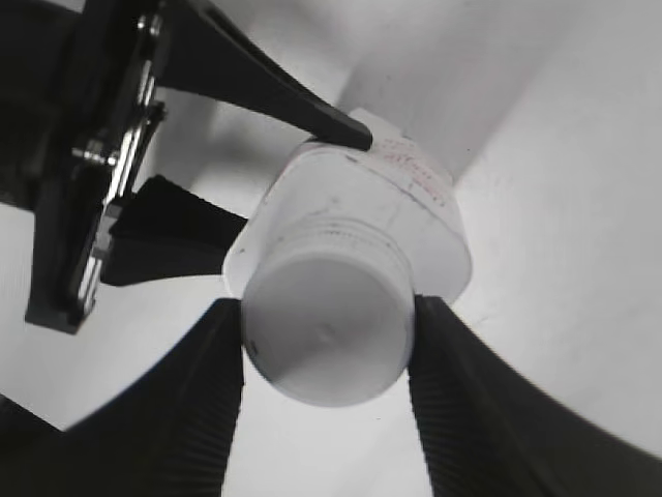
camera-to-spot at (115, 243) distance - 16 cm
the cap seen at (323, 331) / the spot at (362, 445) distance - 17 cm
3D distance between the spot at (410, 288) and the spot at (539, 349) - 13 cm
the cap seen at (323, 331) distance from lens - 12 cm
the spot at (539, 349) distance from lens - 22 cm
